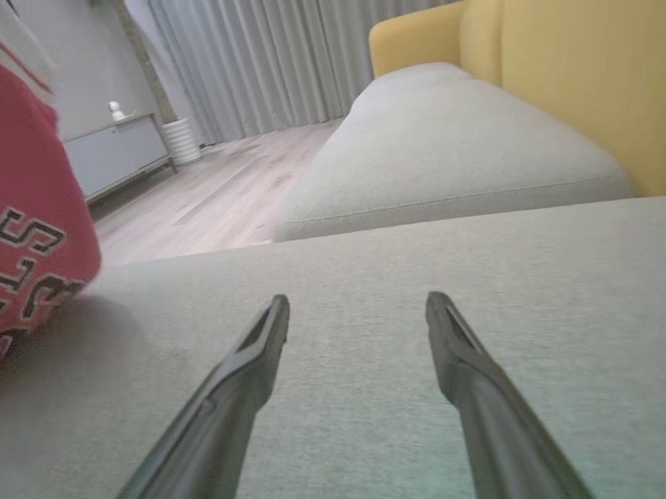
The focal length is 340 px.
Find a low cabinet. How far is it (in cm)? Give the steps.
Location: (110, 152)
Opposite edges: (108, 128), (129, 180)
Apparent size = √((129 - 108)² + (180 - 128)²) = 56 px
True size ≈ 35.4 cm
Depth = focal length × true size / apparent size = 340 × 35.4 / 56 = 214.9 cm
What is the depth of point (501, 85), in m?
1.34
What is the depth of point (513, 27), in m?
1.06
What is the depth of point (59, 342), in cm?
29.0
